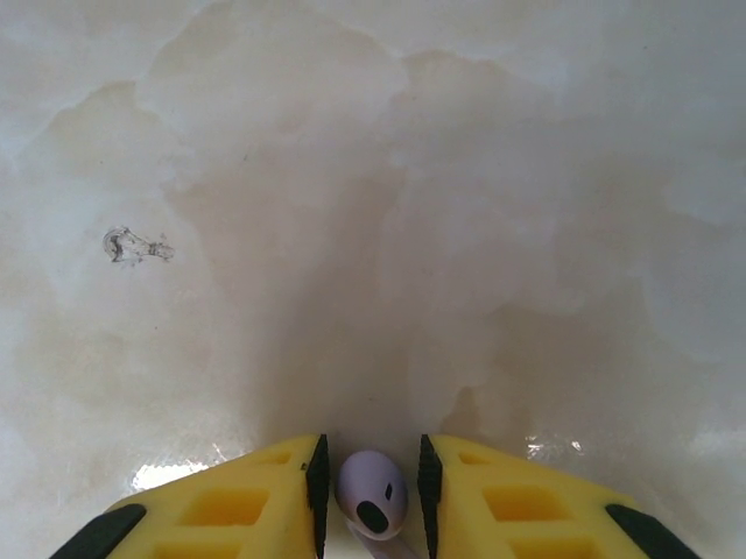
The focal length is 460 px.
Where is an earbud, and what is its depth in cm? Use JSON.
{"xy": [371, 486], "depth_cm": 8.2}
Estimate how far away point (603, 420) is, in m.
0.09
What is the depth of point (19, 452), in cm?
9.6
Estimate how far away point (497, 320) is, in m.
0.09
